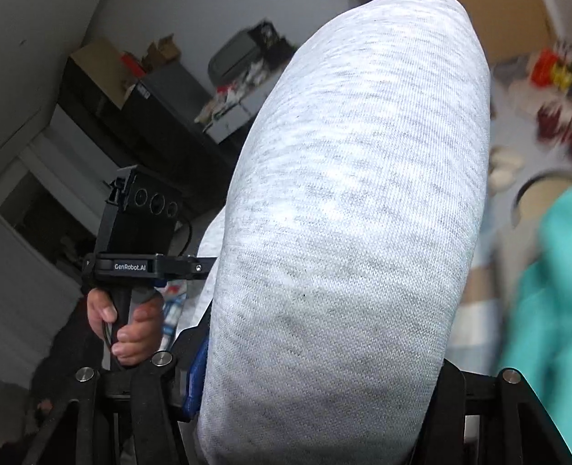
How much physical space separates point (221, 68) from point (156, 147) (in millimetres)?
990

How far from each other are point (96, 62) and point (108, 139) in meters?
0.943

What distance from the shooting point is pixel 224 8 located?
166.5 centimetres

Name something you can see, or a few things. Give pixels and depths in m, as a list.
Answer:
- dark cabinet (146, 115): 2.109 m

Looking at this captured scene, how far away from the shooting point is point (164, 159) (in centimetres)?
256.6

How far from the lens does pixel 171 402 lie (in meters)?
0.070

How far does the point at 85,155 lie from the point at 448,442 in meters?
3.850

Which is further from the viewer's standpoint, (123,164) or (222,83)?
(123,164)

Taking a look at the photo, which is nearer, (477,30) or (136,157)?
(477,30)

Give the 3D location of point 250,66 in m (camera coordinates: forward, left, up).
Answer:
(1.841, 0.279, 1.246)

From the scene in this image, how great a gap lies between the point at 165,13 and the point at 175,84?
738 millimetres

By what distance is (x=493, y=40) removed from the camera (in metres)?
1.157

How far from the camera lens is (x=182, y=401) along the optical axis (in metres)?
0.071

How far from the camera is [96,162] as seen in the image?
2.852 meters

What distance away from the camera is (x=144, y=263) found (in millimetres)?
230

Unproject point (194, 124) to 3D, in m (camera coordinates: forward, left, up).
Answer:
(2.151, 0.777, 0.901)

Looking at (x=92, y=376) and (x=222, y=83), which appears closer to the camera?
(x=92, y=376)

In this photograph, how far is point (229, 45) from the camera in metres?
1.794
